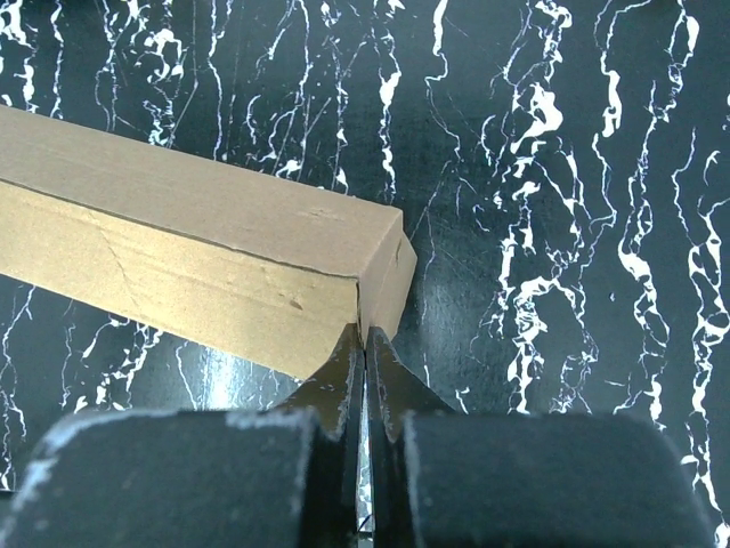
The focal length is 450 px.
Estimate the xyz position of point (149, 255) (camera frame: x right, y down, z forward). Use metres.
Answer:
(-0.085, -0.009, 0.173)

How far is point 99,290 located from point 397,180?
230mm

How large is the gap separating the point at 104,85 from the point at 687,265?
0.494 m

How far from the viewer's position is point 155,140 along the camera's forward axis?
0.365 m

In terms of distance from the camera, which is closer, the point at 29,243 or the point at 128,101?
the point at 29,243

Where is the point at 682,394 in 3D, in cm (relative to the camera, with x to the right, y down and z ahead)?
(24.6, 9.1, 34.7)

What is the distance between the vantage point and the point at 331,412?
79mm

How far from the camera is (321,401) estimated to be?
0.282 ft

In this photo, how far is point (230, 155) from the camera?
0.363 metres

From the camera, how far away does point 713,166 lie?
1.137 ft

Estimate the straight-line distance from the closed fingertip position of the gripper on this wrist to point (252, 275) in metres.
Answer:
0.046

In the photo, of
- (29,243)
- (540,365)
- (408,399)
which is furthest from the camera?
(540,365)

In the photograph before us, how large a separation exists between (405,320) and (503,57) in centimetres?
22.3

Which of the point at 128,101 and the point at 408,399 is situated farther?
the point at 128,101

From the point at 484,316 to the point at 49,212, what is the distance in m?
0.287

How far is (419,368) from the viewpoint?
356 millimetres

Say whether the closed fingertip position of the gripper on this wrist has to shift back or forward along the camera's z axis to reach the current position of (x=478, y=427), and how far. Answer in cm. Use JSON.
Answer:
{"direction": "back", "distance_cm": 11.5}

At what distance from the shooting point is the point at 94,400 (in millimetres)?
367

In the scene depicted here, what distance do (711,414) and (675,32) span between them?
11.88 inches

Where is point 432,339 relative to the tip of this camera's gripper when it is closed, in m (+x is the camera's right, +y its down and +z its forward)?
(0.052, 0.029, 0.206)

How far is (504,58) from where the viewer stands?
35.4cm

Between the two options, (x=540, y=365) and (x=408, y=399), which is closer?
(x=408, y=399)

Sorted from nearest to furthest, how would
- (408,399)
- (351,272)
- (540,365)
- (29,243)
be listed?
(408,399) → (351,272) → (29,243) → (540,365)

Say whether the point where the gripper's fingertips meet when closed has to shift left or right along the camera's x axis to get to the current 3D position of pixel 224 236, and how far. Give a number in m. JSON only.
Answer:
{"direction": "left", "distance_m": 0.051}

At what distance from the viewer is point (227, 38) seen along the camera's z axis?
0.363 metres

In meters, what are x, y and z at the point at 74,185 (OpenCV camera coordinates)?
(-0.121, -0.038, 0.181)

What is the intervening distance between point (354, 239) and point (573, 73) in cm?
28.9
